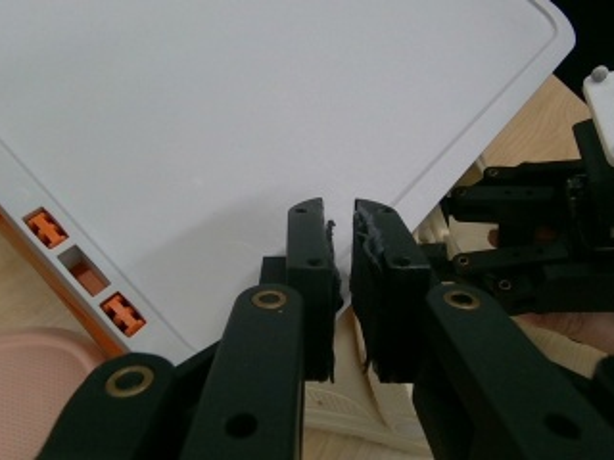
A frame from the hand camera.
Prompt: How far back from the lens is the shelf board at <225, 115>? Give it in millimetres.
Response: Approximately 123 millimetres.

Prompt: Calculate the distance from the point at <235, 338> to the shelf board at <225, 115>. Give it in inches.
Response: roughly 3.1 inches

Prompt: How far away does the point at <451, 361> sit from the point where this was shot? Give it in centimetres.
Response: It's roughly 6.5 centimetres from the lens.

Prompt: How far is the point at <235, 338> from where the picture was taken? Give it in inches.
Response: Somewhere near 2.6 inches.

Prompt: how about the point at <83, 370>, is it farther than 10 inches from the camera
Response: no

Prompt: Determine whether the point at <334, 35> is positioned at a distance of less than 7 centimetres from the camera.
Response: no

